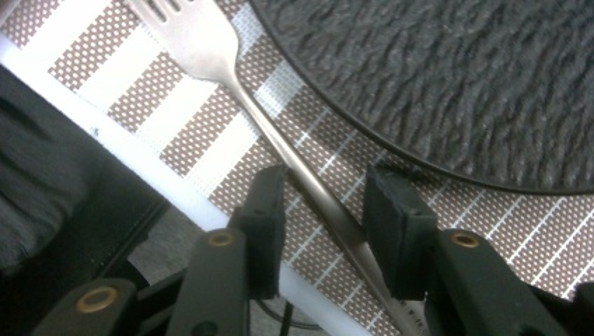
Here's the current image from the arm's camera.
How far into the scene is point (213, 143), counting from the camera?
10.8 cm.
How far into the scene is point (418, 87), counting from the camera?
9.3 cm.
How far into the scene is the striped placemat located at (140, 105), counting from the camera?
10.6 cm.
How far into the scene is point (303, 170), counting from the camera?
10.8 cm.
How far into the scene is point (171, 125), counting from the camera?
10.7 cm.
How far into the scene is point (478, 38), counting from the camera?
9.8 cm.
